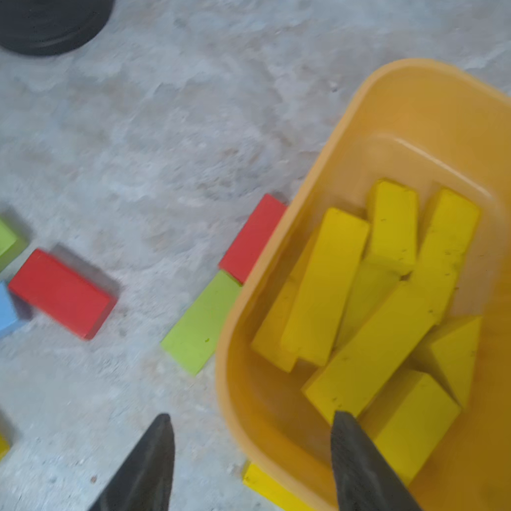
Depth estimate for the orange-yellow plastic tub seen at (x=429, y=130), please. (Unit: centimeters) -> The camera is 25.1 cm from the orange-yellow plastic tub seen at (x=429, y=130).
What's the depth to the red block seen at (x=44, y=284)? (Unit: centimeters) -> Close to 21.6 cm.
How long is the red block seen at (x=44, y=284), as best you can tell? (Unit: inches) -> 2.5 in.
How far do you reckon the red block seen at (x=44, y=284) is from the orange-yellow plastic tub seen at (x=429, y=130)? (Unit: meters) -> They're about 0.290 m apart.
